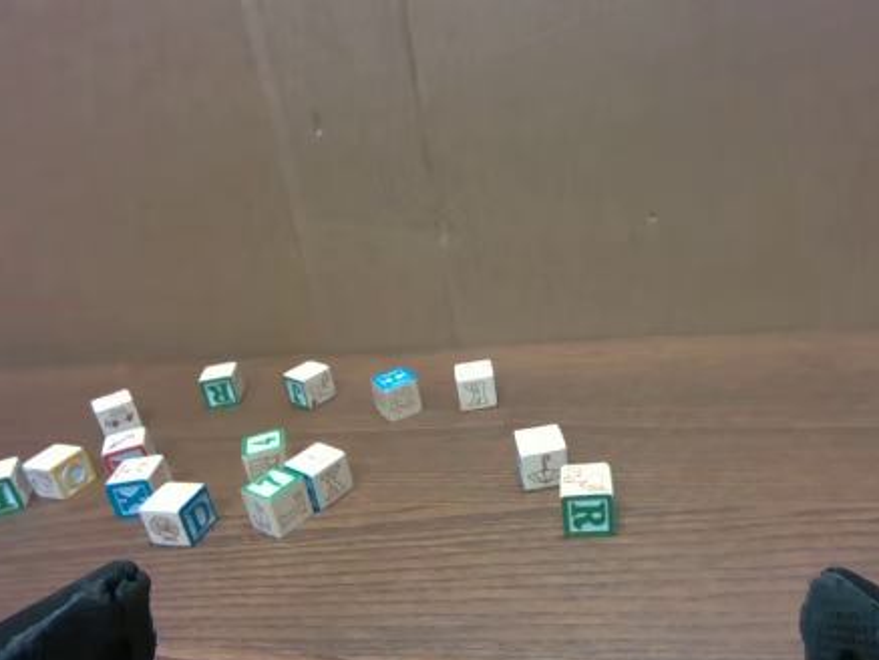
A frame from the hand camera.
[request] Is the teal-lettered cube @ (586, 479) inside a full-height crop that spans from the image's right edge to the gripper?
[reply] yes
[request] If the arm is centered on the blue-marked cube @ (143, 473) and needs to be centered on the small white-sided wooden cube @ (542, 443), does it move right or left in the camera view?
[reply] right
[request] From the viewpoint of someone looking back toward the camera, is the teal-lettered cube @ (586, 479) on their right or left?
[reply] left
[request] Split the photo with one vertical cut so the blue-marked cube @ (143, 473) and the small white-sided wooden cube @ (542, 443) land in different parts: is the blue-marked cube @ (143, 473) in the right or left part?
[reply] left
